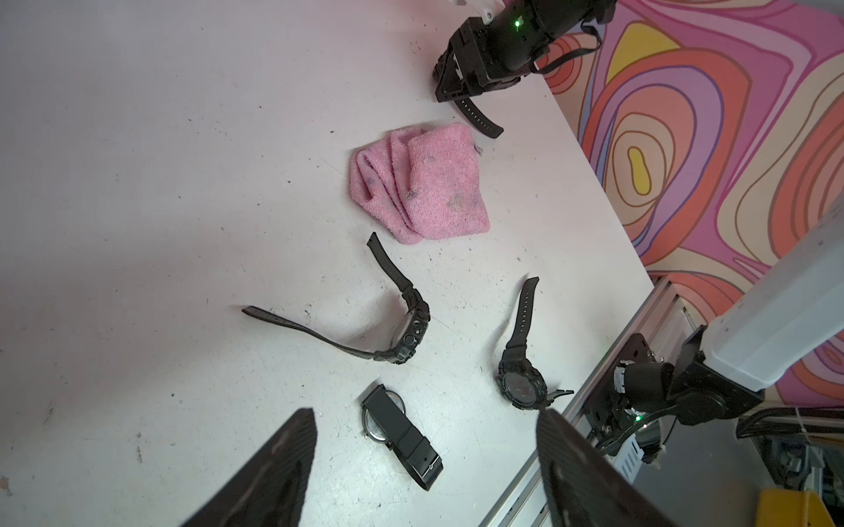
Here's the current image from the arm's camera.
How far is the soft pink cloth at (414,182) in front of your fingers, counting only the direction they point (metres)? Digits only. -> 0.247
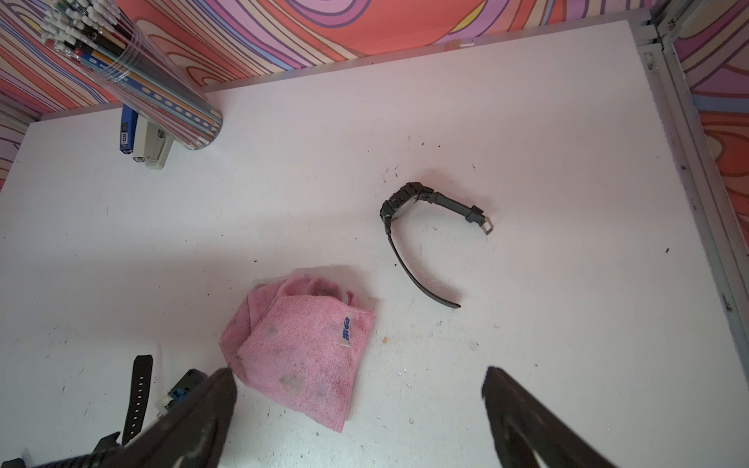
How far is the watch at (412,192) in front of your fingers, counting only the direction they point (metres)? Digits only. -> 0.228
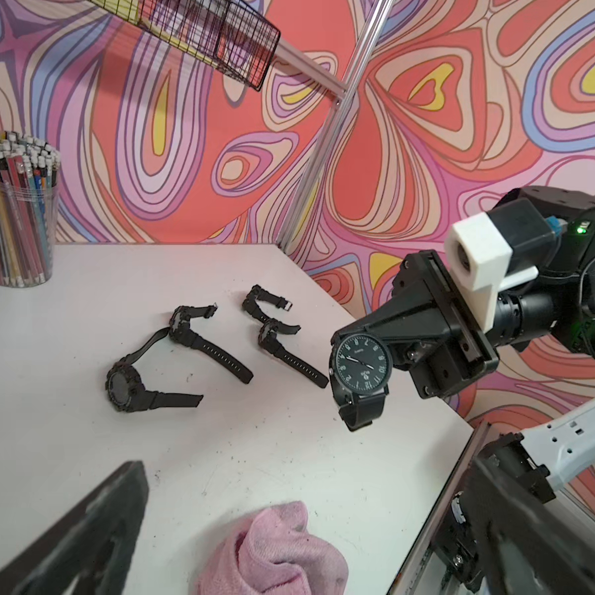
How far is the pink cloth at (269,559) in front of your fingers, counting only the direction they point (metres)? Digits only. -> 0.110
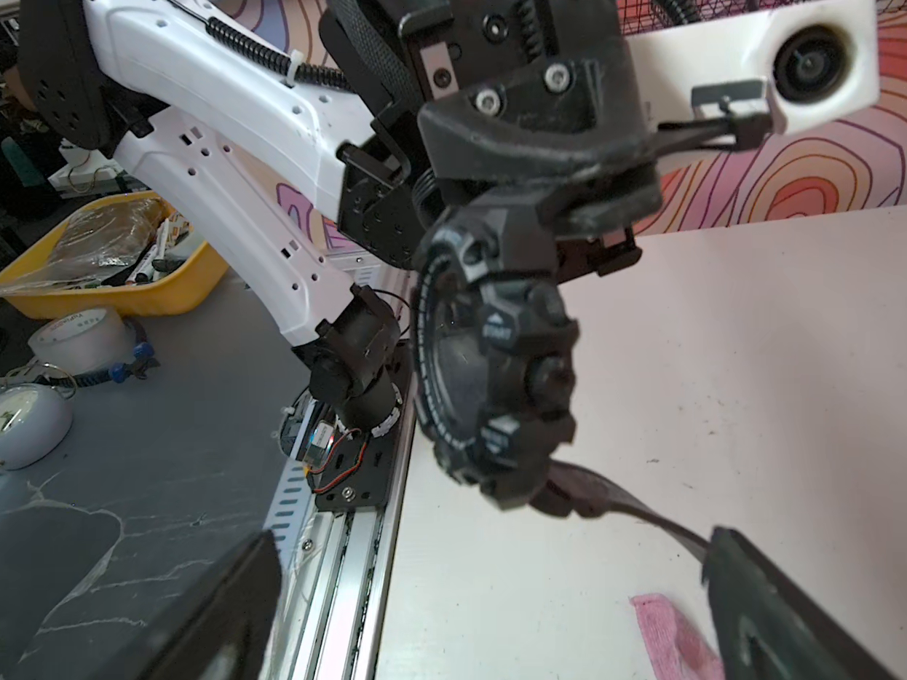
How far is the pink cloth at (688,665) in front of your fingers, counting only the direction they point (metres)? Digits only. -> 0.132
